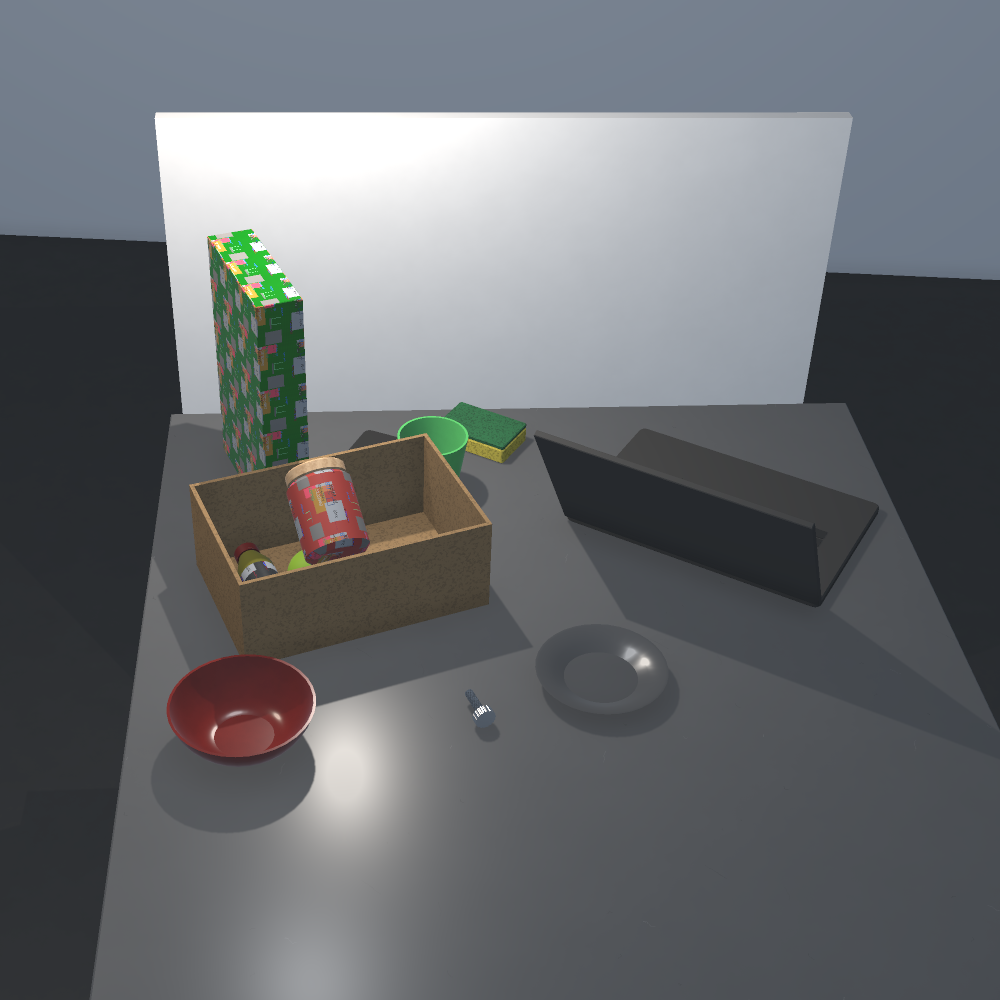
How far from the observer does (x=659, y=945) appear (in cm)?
153.4

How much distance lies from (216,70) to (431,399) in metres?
2.10

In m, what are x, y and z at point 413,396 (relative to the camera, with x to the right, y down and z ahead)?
(-0.134, -0.160, 2.505)

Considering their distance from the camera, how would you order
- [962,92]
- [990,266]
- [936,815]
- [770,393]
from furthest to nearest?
[990,266] → [962,92] → [770,393] → [936,815]

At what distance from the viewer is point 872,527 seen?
208.0 cm

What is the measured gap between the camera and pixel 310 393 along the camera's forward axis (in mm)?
2486

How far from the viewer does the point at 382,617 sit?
1.87 m

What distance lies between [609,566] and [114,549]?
1.73 m

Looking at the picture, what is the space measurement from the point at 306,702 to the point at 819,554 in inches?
26.82

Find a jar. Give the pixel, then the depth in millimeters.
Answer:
(326, 510), 1831 millimeters

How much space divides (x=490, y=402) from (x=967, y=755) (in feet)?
3.36

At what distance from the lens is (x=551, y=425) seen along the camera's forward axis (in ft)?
7.36

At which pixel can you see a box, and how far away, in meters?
[258,354], 1.882 meters

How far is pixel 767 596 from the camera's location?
1960 millimetres

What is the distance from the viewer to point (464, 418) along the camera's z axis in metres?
2.20

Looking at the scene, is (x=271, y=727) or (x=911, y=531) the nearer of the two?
(x=271, y=727)

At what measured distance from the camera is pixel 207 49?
4224 mm

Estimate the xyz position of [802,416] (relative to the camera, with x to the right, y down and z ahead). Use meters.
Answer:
(0.427, -0.118, 2.285)

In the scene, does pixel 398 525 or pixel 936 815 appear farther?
pixel 398 525
